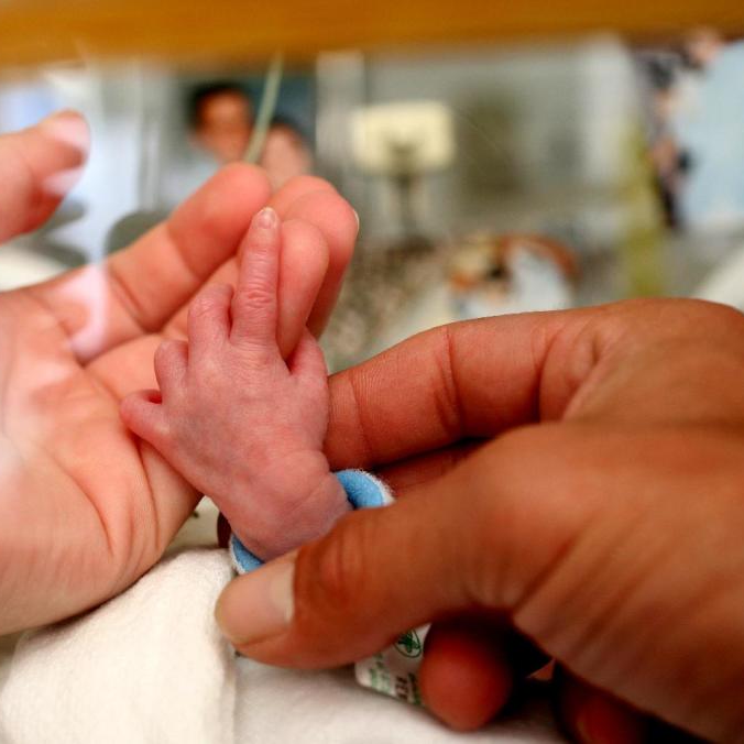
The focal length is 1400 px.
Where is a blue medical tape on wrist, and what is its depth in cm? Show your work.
Pixel: (356, 496)
Opposite edges: (233, 560), (381, 480)
Apparent size = √((381 - 233)² + (560 - 480)²) = 168 px
True size ≈ 3.0 cm
Distance = focal length × true size / apparent size = 1400 × 3.0 / 168 = 25.0 cm
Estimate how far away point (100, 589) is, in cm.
25.1
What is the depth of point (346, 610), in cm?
21.4
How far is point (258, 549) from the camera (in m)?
0.25
